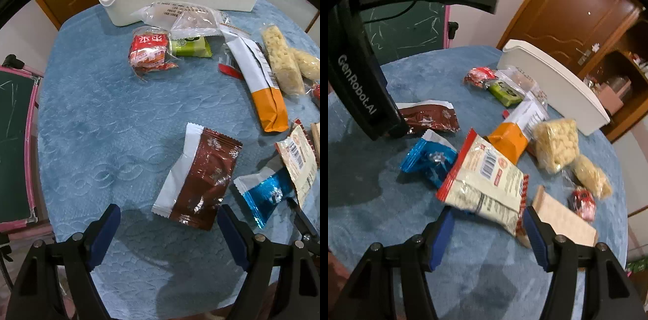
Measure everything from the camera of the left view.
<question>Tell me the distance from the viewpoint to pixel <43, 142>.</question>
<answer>I'd say 142 millimetres.</answer>
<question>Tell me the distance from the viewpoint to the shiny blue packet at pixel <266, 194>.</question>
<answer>I'd say 97 millimetres.</answer>
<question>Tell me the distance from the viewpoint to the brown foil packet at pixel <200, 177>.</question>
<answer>I'd say 111 millimetres.</answer>
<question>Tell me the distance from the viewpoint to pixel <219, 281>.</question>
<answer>I'd say 101 millimetres.</answer>
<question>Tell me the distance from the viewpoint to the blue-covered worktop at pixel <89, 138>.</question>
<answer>I'd say 135 millimetres.</answer>
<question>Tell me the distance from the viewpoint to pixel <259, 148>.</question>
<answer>I'd say 118 millimetres.</answer>
